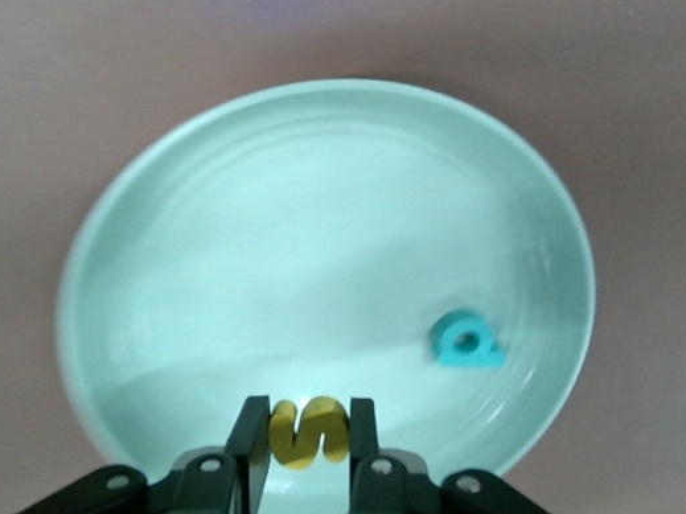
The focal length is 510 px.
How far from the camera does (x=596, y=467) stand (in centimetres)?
27.1

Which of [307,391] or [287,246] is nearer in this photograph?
[287,246]

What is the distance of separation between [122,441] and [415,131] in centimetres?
16.5

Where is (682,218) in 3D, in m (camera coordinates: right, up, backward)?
(0.145, 0.016, -0.215)

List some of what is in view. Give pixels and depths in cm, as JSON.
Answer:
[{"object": "round mint-green plate", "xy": [183, 255], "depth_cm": 19.4}]

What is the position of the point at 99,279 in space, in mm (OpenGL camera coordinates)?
(-86, -8, -180)

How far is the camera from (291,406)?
152 mm

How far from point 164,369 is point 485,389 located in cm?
13.9

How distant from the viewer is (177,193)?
180mm

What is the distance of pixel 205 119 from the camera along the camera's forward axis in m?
0.15

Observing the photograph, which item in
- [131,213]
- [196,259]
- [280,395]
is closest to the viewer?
[131,213]

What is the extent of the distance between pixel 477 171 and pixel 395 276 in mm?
53

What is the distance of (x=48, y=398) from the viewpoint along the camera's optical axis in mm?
221

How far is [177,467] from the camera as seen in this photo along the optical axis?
4.97 inches

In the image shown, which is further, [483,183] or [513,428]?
[513,428]

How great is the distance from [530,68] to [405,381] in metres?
0.14

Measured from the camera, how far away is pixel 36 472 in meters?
0.24

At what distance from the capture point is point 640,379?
249 mm
